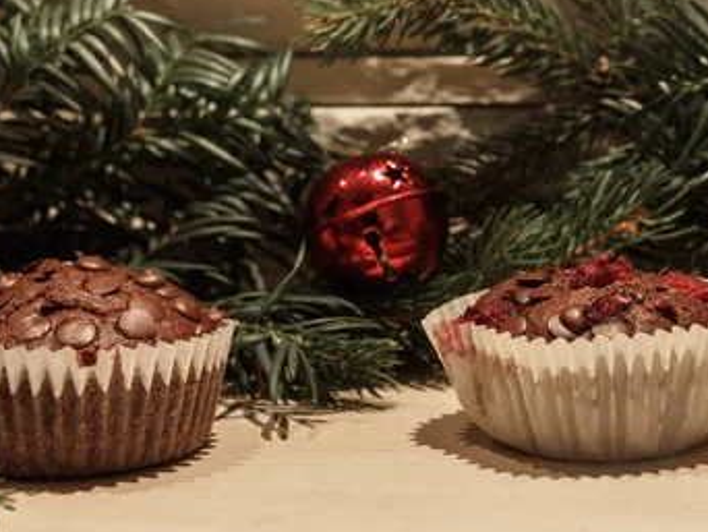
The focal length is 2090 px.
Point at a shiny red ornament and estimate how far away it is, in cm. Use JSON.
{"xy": [375, 222], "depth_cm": 53.5}
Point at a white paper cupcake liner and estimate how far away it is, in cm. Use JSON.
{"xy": [601, 381], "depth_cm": 45.8}
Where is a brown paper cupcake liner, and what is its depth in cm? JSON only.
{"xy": [77, 402], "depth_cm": 44.9}
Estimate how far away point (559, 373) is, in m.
0.459
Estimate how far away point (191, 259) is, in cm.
58.5
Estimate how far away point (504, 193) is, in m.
0.585
